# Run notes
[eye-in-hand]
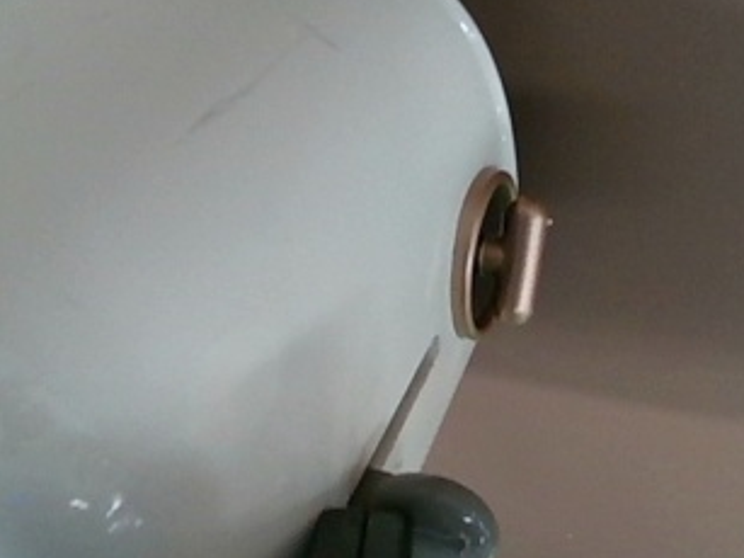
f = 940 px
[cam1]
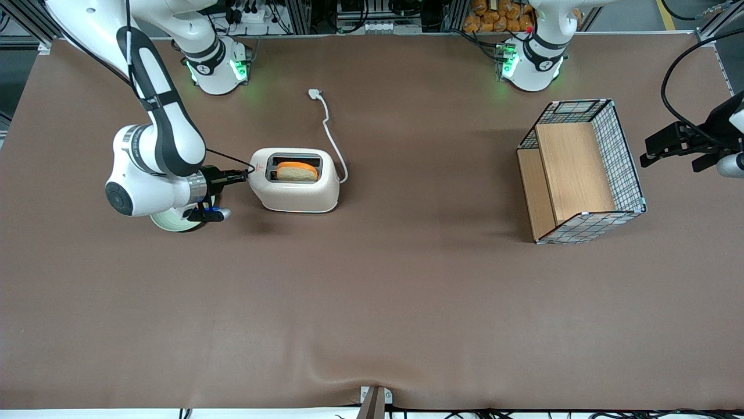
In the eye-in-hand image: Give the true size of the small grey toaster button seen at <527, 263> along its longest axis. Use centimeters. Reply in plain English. I'd guess 3.8 cm.
